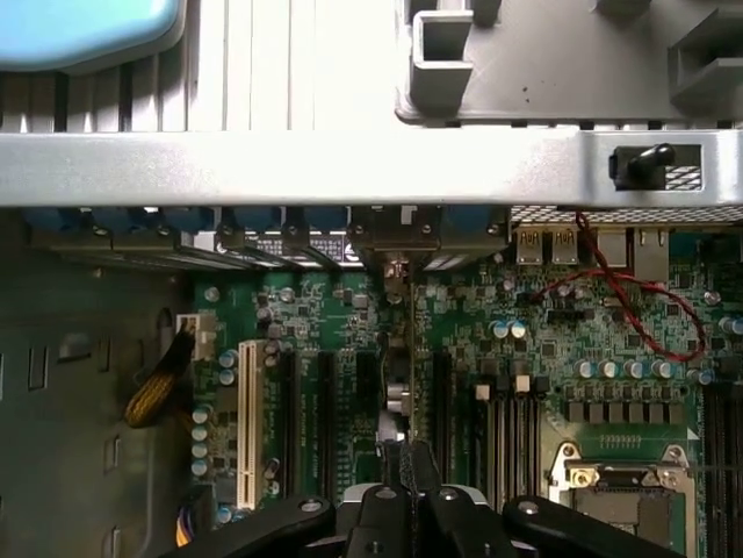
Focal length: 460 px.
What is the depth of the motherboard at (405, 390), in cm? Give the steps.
Real size ≈ 28.5 cm
Edge pixels: (194, 387), (725, 396)
Apparent size = √((725 − 194)² + (396 − 387)²) = 531 px
Distance = focal length × real size / apparent size = 460 × 28.5 / 531 = 24.7 cm
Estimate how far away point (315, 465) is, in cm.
24.7
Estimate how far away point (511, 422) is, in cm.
23.8
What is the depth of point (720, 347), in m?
0.24
